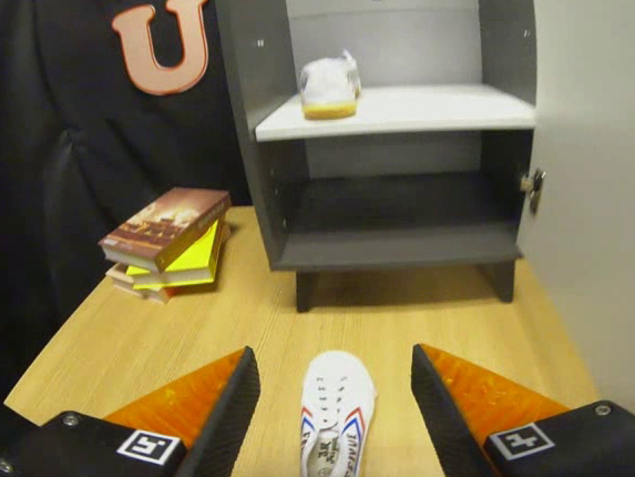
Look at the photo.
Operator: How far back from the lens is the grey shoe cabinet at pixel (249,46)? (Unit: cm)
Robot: 35.1
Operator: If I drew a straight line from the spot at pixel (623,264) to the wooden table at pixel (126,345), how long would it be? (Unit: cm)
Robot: 64.2
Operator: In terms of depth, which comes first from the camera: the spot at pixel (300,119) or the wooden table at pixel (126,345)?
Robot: spot at pixel (300,119)
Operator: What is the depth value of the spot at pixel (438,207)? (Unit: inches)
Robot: 20.7
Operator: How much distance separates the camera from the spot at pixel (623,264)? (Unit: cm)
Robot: 21.3
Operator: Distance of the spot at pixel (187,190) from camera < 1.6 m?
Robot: yes
